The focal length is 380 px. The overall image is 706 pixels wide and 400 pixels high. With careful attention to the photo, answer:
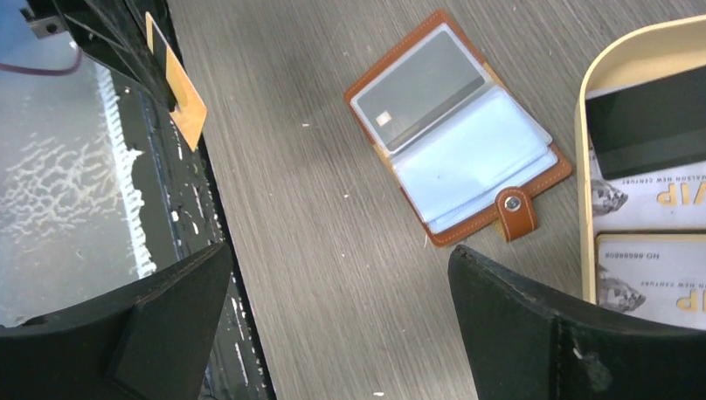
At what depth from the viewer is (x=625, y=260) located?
216mm

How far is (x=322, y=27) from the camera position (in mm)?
349

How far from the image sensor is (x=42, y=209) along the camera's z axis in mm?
502

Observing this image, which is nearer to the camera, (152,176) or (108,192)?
(152,176)

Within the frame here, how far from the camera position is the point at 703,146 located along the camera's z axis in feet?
0.697

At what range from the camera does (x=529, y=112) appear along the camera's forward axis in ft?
0.877

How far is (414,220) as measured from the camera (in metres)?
0.293

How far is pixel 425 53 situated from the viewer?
29.1 cm

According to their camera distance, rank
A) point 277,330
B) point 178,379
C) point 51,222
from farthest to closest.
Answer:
point 51,222 → point 277,330 → point 178,379

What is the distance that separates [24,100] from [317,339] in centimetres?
58.6

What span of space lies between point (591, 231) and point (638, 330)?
0.165 m

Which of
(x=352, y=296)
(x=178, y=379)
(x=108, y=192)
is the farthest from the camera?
(x=108, y=192)

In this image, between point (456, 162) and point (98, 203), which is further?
point (98, 203)

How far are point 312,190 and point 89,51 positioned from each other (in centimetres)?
18.5

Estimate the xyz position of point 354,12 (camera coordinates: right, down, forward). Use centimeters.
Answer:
(0.1, -16.6, 33.7)

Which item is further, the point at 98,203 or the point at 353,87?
the point at 98,203

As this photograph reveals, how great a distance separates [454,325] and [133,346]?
0.233 m

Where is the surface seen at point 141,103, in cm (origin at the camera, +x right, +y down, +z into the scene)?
(-24.9, -11.4, 43.8)

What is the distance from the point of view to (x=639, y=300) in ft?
0.708

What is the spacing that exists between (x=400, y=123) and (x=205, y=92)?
0.754ft

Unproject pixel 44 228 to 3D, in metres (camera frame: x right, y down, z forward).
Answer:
(-0.419, 0.038, 0.496)

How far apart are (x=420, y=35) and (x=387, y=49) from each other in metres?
0.032

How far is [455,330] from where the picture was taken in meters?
0.271
